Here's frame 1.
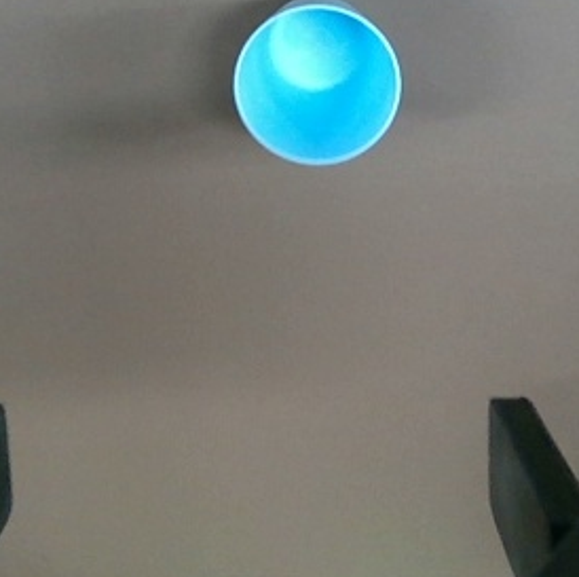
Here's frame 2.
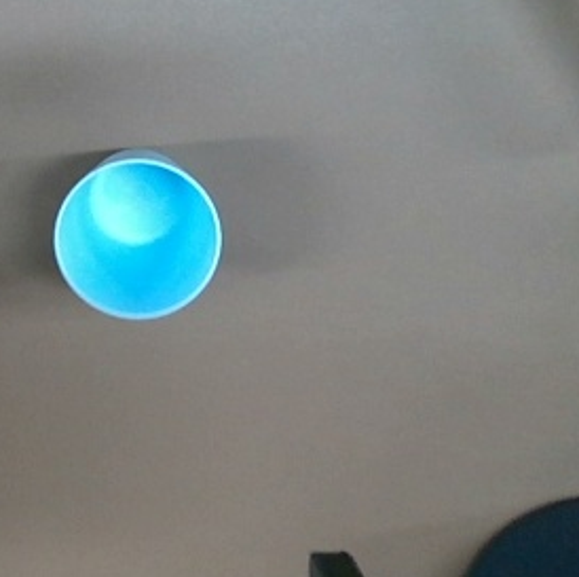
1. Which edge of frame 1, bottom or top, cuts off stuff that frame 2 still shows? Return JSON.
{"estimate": "top"}
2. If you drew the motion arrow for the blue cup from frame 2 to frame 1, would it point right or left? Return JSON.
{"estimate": "right"}
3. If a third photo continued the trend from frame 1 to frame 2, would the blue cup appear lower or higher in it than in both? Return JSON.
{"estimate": "lower"}
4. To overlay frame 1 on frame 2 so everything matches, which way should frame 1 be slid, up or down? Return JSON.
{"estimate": "down"}
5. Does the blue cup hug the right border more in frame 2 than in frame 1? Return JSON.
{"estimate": "no"}
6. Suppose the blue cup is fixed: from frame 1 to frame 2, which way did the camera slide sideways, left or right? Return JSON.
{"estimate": "right"}
